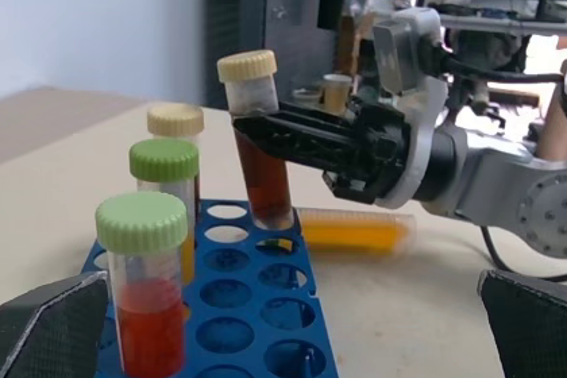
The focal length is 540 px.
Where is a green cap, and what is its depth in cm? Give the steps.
Position in the image: (135, 222)
Opposite edges: (96, 223), (186, 223)
Apparent size = 186 − 96 = 90 px
Real size ≈ 3.3 cm
Depth = focal length × real size ÷ apparent size = 540 × 3.3 ÷ 90 = 19.8 cm
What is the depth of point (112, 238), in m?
0.191
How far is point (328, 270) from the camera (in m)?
0.388
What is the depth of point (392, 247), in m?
0.419
